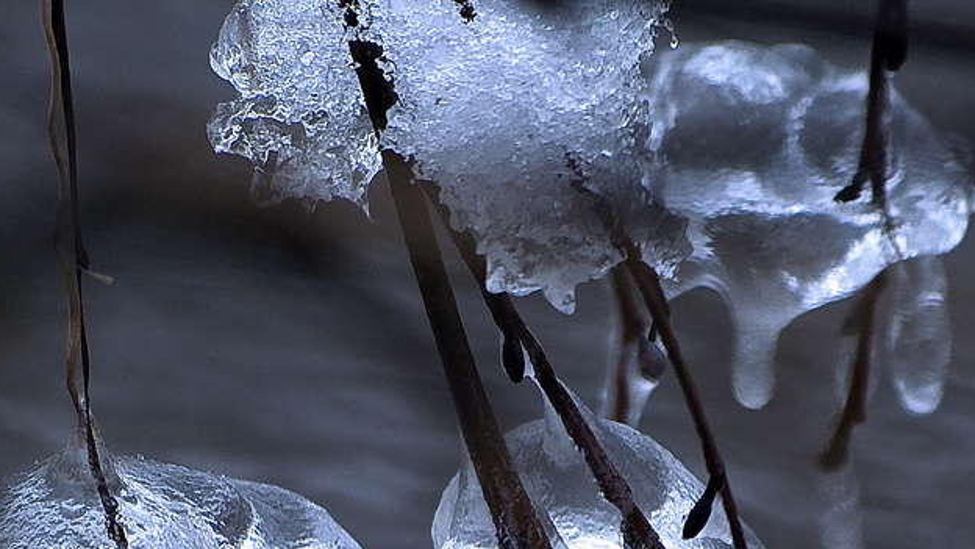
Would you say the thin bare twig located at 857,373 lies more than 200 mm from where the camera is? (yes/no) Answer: Yes.
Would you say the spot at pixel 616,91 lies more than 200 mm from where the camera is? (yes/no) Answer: Yes.
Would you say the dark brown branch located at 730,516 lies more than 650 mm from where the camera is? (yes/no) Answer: No.
